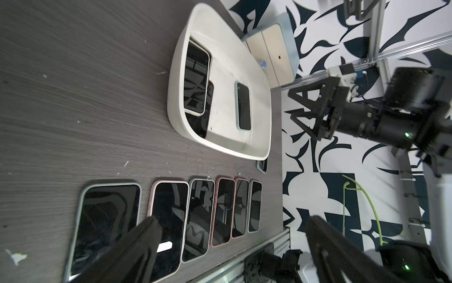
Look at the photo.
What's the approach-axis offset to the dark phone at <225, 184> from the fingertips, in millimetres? Approx. 262mm.
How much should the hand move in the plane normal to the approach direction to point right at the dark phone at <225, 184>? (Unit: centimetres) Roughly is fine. It's 1cm to the left and 21cm down.
